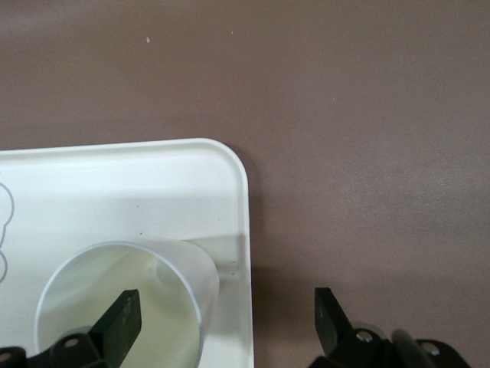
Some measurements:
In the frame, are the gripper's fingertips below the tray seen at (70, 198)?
Yes.
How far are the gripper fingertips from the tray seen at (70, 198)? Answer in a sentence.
The tray lies roughly 14.5 centimeters from the fingertips.
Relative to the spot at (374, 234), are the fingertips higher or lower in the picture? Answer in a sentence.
The fingertips are lower in the picture.
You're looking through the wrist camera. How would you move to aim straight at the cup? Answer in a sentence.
The gripper is lined up with the cup once it moves 3.3 centimeters to the left and 3.7 centimeters down.
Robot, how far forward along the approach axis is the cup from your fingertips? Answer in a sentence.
The gripper's remaining advance to be level with the cup is 3.5 centimeters.
